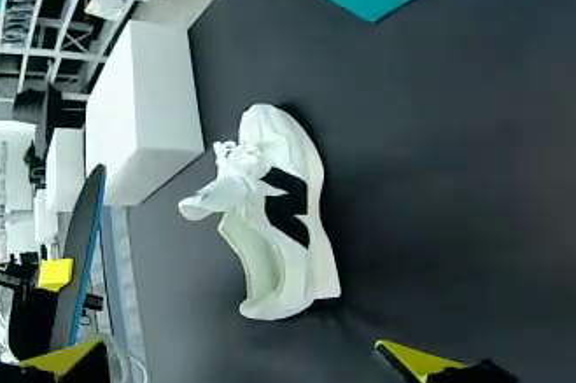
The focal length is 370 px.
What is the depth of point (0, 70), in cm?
387.7
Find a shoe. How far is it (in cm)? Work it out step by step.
Position in the image: (268, 184)
Edge pixels: (226, 142), (319, 298)
Size in the image = sqrt((319 - 226)^2 + (298 - 142)^2) = 182 px
Physical size: about 23.5 cm
Depth = focal length * physical size / size in the image = 370 * 23.5 / 182 = 47.8 cm
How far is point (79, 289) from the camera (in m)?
0.26
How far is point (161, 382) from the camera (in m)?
0.91
